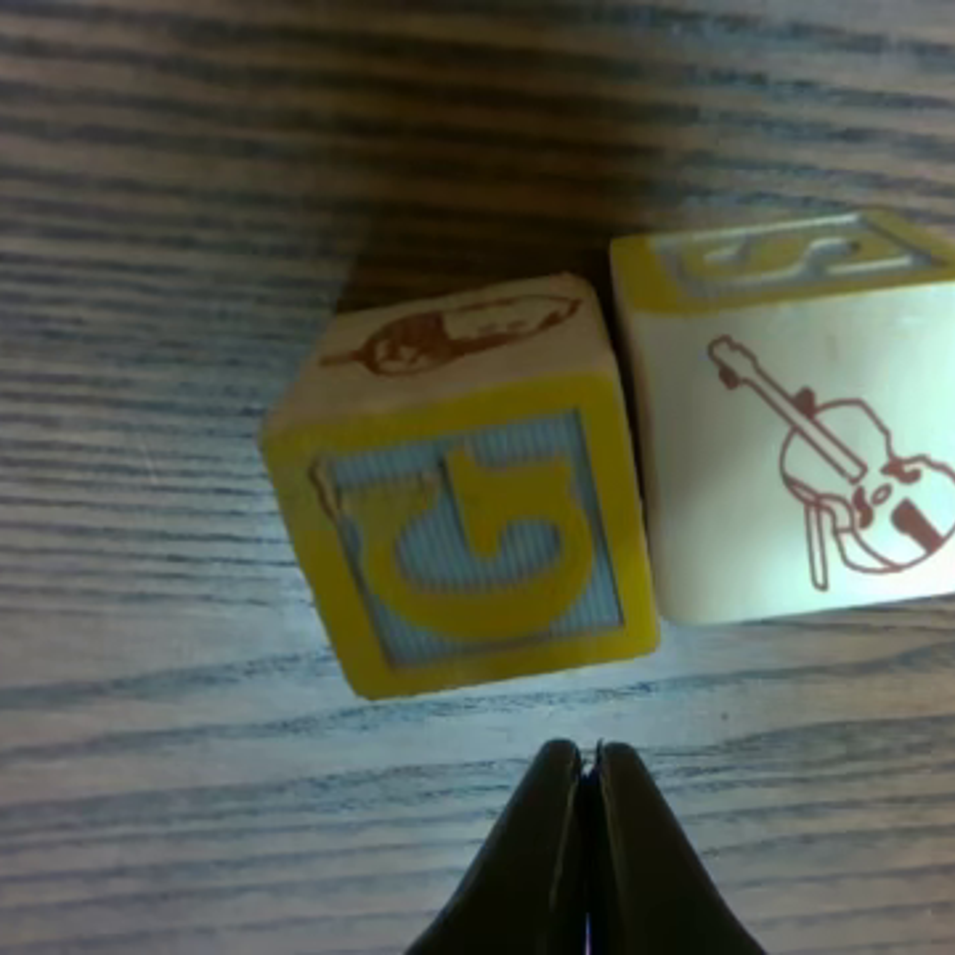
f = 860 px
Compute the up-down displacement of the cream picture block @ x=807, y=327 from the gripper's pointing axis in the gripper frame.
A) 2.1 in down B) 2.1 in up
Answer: B
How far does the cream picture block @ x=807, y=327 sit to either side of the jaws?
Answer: 0.7 in to the right
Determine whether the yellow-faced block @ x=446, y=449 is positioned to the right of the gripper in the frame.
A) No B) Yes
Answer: A
